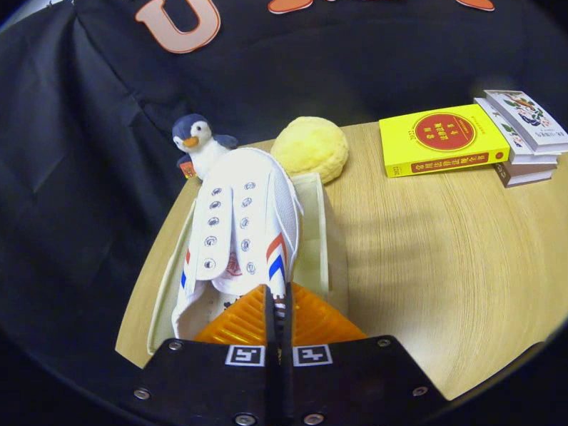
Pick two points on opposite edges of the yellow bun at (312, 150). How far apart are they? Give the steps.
Real size ≈ 14.2 cm
Edge pixels: (279, 133), (344, 166)
Size in pixels = √((344 - 279)² + (166 - 133)²) = 73 px
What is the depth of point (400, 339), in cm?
20.9
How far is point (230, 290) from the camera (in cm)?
14.2
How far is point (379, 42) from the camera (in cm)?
42.9
